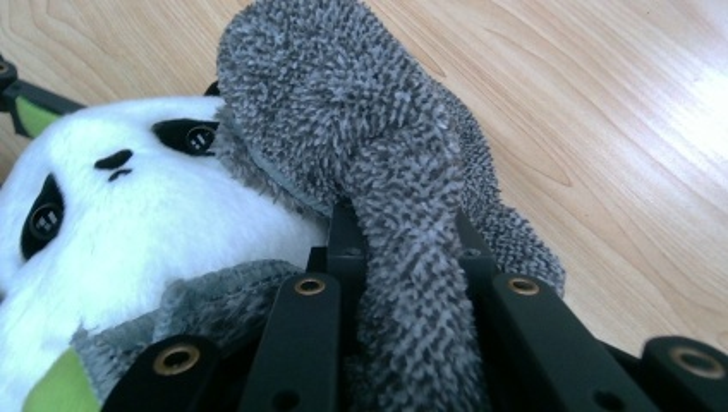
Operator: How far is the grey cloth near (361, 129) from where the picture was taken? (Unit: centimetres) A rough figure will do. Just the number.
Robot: 9
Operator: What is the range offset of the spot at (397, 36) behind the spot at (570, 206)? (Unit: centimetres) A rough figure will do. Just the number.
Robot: 4
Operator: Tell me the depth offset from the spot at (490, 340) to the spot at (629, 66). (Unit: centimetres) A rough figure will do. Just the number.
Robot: 16
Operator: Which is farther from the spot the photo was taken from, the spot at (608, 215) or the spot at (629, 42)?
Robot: spot at (629, 42)
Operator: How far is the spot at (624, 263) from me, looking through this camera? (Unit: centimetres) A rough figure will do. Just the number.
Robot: 19
